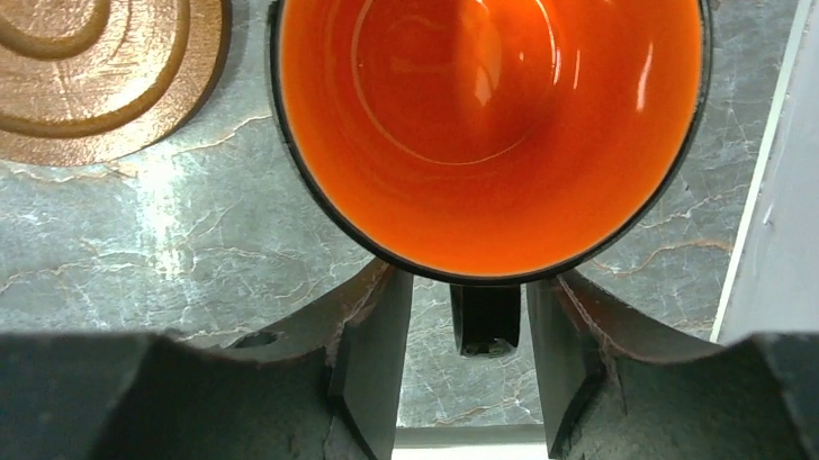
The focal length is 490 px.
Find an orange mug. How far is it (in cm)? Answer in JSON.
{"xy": [492, 44], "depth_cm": 16.0}
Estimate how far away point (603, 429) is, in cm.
6.1
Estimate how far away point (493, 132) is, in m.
0.17
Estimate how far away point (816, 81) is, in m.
0.23
